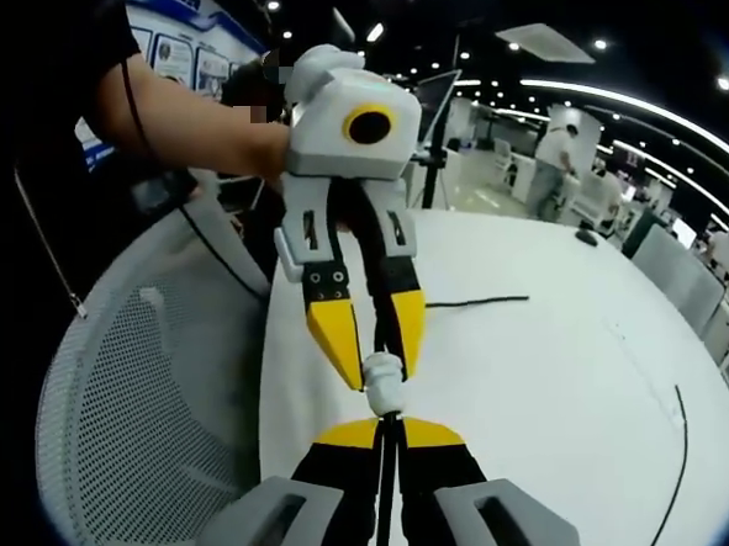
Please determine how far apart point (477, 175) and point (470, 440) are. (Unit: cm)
549.4

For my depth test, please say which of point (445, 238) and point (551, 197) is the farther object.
point (551, 197)

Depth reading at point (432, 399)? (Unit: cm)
23.7

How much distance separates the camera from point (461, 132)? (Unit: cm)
482.2

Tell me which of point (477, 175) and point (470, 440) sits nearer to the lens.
point (470, 440)

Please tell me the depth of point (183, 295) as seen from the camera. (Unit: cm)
21.0

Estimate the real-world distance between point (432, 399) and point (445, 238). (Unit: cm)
38.2

